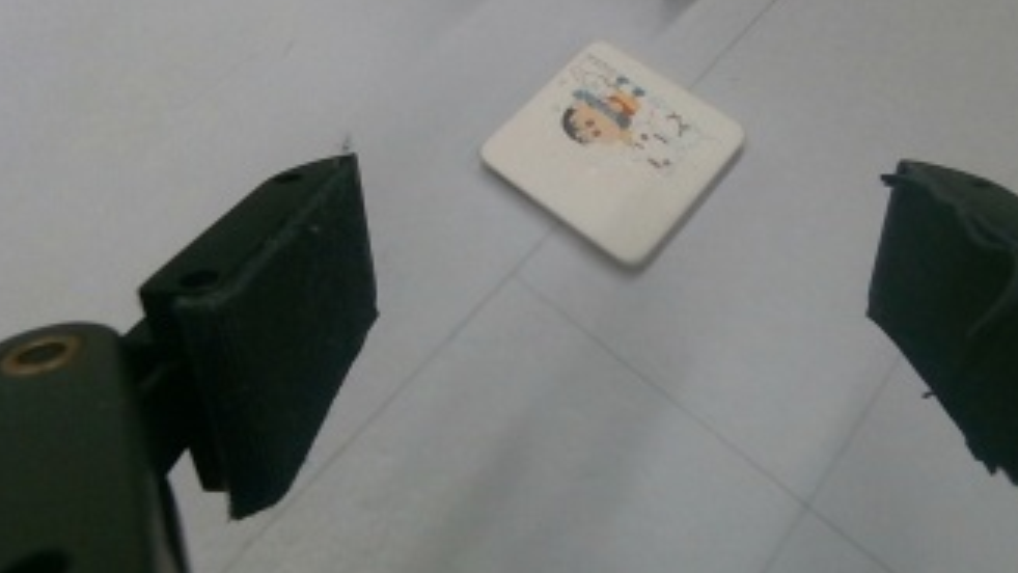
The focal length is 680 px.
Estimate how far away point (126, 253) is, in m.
0.183
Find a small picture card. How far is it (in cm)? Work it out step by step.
Position in the image: (614, 147)
Edge pixels: (541, 93), (693, 203)
Size in the image = sqrt((693 - 541)^2 + (203 - 93)^2) = 188 px
True size ≈ 5.6 cm
Depth = focal length * true size / size in the image = 680 * 5.6 / 188 = 20.3 cm
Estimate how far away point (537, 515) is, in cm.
15.5
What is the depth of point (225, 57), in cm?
21.3
